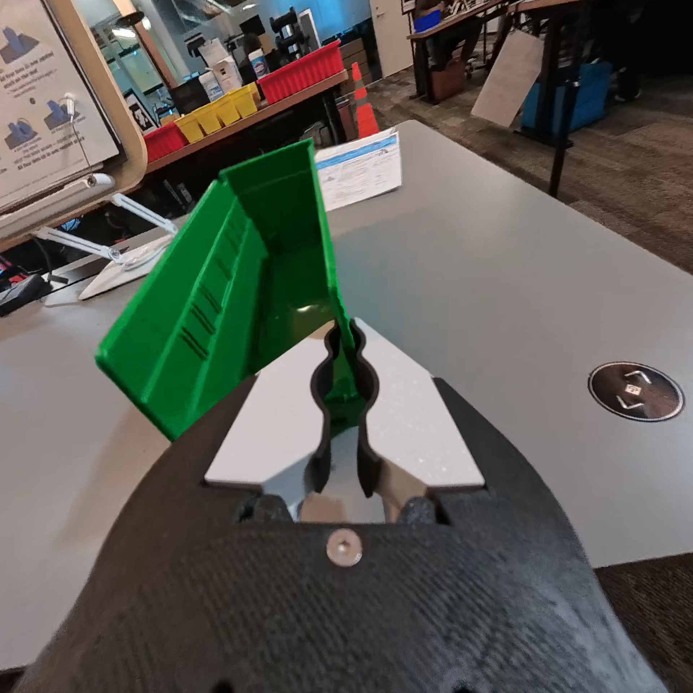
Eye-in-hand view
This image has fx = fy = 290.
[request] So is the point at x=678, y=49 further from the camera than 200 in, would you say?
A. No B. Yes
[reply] A. No
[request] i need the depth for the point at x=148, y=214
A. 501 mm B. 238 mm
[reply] A. 501 mm
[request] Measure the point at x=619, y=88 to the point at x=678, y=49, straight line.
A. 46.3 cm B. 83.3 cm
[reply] A. 46.3 cm
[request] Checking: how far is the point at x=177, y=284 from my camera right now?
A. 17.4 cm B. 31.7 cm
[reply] A. 17.4 cm
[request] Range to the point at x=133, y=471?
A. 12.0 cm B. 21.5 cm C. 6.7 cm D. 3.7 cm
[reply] B. 21.5 cm
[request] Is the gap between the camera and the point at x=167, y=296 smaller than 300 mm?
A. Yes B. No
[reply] A. Yes
